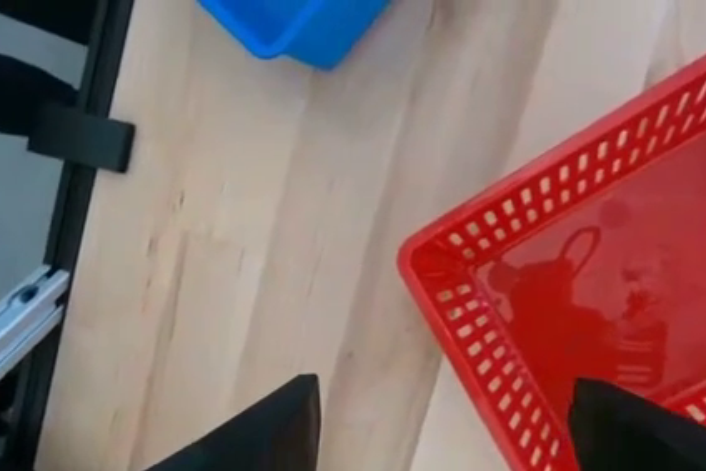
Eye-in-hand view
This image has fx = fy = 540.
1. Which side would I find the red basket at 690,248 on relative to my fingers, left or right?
right
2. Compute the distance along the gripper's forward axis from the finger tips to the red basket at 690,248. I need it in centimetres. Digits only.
10.9
